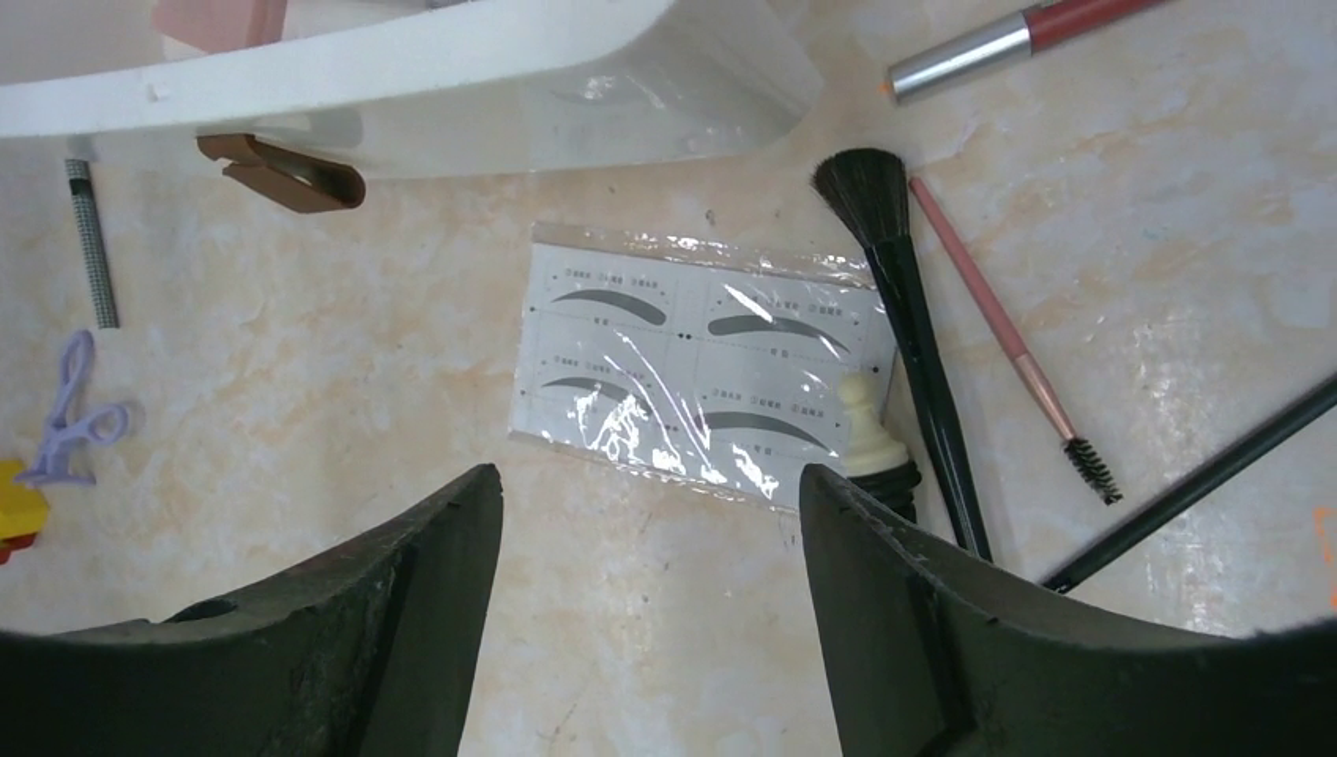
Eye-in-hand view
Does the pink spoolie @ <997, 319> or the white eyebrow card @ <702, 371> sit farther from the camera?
the white eyebrow card
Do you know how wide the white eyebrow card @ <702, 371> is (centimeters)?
roughly 9.3 cm
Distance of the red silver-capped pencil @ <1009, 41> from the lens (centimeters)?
roughly 20.2 cm
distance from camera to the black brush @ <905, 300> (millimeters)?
roughly 220 mm
